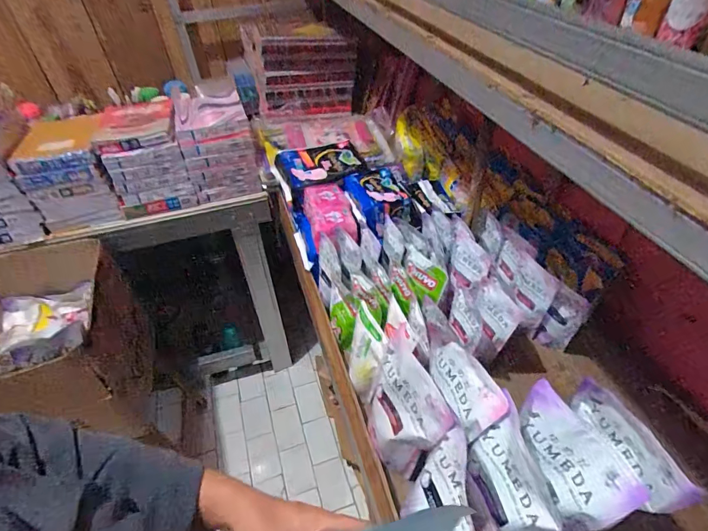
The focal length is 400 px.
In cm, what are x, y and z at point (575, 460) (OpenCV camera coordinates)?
(23.3, 20.5, 42.0)

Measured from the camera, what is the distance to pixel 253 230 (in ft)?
3.624

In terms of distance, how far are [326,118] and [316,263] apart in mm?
599

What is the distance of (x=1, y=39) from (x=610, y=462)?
1897 millimetres

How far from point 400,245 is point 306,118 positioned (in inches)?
24.45

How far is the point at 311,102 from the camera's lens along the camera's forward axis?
1133 mm

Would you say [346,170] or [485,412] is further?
[346,170]

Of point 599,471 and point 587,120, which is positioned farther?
point 599,471

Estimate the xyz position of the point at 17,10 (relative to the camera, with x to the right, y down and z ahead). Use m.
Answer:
(-1.042, -0.789, 1.238)

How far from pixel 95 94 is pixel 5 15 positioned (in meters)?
0.310

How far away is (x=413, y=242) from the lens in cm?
72.6

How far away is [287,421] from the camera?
1434 mm

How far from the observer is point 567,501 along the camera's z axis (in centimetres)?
41.9

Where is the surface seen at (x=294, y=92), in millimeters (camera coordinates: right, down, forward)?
(-167, -483, 1116)

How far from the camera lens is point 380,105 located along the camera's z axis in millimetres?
1165

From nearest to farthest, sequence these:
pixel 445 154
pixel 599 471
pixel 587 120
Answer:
pixel 587 120
pixel 599 471
pixel 445 154

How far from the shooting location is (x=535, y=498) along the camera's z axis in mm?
388

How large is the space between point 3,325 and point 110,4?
38.53 inches

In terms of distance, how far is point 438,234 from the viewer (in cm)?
74.5

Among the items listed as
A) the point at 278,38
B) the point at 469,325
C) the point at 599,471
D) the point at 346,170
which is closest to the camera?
the point at 599,471

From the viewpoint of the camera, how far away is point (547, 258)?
680mm

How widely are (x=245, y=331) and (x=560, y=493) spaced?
116.2 centimetres

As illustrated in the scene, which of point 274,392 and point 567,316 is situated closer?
point 567,316
